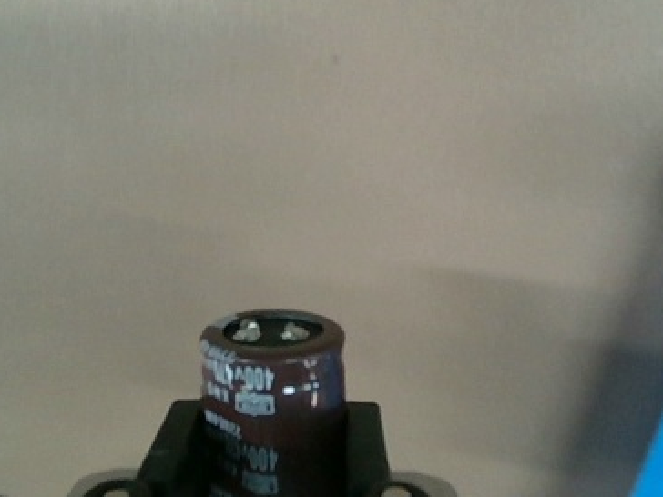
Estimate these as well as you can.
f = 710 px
is pixel x=345, y=259 nearer to camera compared to pixel x=294, y=448
(Y/N)
Answer:
N
Give a pixel on the dark brown capacitor, and its distance along the optical axis in meters.
Answer:
x=272, y=419, 0.143 metres
